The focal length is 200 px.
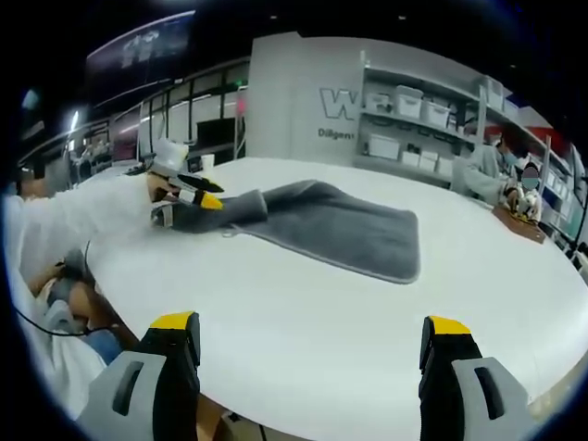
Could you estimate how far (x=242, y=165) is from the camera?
1.054 meters

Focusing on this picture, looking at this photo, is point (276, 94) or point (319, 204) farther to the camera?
point (276, 94)

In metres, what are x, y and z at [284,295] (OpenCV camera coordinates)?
(-0.014, 0.103, 0.258)

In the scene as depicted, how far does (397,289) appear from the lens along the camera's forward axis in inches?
10.37

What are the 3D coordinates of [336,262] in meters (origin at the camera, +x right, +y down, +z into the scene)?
(0.071, 0.071, 0.318)

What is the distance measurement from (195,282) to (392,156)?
2447 millimetres

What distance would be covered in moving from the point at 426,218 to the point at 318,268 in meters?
0.438

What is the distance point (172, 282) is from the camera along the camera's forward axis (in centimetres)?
25.9

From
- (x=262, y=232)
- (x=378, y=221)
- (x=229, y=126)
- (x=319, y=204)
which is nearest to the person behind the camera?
(x=262, y=232)

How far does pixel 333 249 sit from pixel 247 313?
0.193 meters

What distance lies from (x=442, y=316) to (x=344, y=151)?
2709 mm

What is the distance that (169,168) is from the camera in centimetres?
32.6

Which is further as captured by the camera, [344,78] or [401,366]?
[344,78]

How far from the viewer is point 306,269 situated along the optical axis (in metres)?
0.309

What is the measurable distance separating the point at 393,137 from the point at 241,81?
2888 mm

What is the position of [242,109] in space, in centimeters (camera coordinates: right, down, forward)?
(-77.5, -162.0, 247.4)

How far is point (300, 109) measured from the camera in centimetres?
253.6

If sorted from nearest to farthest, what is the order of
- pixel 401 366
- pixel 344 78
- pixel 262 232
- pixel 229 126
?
pixel 401 366, pixel 262 232, pixel 344 78, pixel 229 126

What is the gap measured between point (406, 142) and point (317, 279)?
2741mm

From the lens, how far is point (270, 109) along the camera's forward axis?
2.551 metres

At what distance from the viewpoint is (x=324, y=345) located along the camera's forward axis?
188mm

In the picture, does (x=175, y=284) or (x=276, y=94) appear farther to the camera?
(x=276, y=94)

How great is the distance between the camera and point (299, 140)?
274.3 cm
